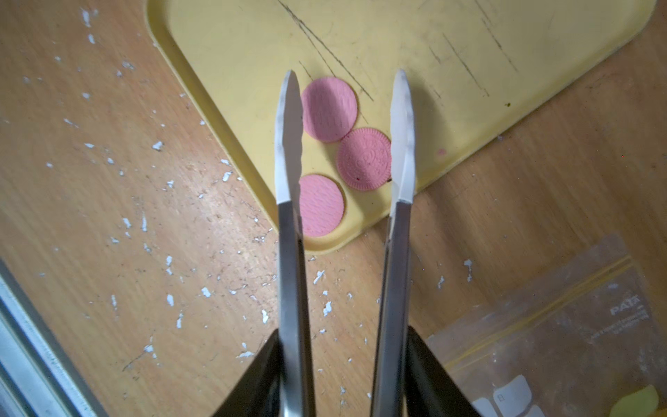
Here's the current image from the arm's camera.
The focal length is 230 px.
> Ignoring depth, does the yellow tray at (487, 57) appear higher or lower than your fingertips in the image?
higher
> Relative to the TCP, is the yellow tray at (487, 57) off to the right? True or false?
true
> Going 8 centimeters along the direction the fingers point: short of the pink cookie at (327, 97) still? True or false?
true
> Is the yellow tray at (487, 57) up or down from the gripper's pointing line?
up
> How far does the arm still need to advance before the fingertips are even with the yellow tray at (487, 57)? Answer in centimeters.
13.6
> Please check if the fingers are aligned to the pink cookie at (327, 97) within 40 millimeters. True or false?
false
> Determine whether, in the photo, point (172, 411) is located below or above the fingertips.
below
